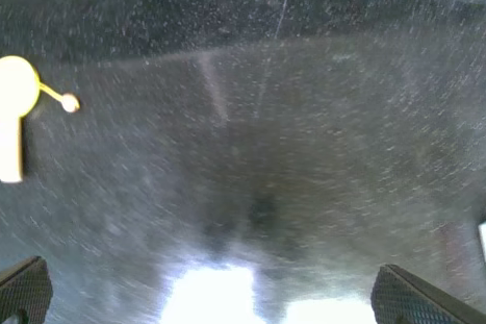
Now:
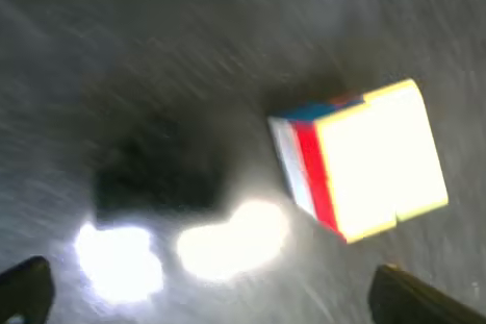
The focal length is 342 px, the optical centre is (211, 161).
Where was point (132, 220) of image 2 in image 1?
[352, 268]
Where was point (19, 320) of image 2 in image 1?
on the gripper
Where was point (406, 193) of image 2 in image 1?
out of view
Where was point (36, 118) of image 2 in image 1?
[294, 180]
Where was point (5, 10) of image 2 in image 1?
[285, 108]
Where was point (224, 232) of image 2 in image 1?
hidden
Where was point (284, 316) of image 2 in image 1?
out of view
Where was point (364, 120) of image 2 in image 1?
out of view
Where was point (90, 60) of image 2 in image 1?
[336, 146]
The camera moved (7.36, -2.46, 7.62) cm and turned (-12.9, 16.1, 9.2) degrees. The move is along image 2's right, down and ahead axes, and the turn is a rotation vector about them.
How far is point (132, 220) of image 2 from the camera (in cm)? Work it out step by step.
In image 1: (352, 268)
Lens distortion: small
Without the rotation = (352, 268) rotated by (12.9, -16.1, -9.2) degrees = (253, 169)
Shift in x = 253 - 132 = 121 px
Pixels from centre = 253 - 211 = 42 px
Depth = (focal length * move right - pixels from centre * move ahead) / shift = (342 * 7.36 - 42 * 7.62) / 121 = (2517.12 - 320.04) / 121 = 2197.08 / 121 = 18.2 cm
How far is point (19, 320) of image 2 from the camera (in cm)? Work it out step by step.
In image 1: it moves with the camera, so can't triangulate
Estimated depth ≈ 8.1 cm
